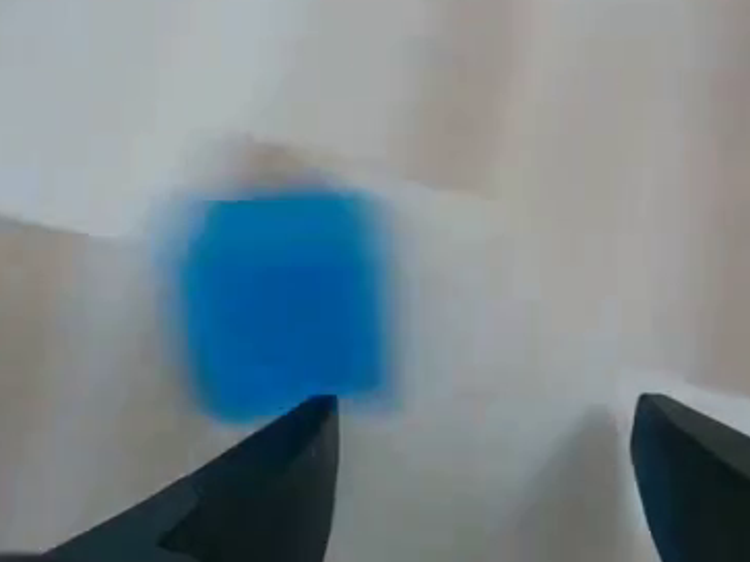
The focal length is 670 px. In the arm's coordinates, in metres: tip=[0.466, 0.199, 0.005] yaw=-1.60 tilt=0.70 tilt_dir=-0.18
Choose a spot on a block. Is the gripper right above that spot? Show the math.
Block: pixel (279, 304)
Spot straight below the gripper: (485, 430)
Gap right in the image ≈ -0.036 m
Gap up in the image ≈ 0.020 m
Image right, in the arm's axes = (cos(yaw), sin(yaw)) = (cos(-1.60), sin(-1.60)) = (-0.029, -1.000)
Image up, in the arm's axes = (-sin(yaw), cos(yaw)) = (1.000, -0.029)
Move = gap right × image right + gap up × image up = -0.036 × (-0.029, -1.000) + 0.020 × (1.000, -0.029) = (0.021, 0.035) m
Goal = tip + move = (0.466, 0.199) + (0.021, 0.035) = (0.487, 0.234) m
Length of the move = √(0.021² + 0.035²) = 0.041 m
Lined up (within 0.02 m)? 0.041 ≥ 0.02, so no
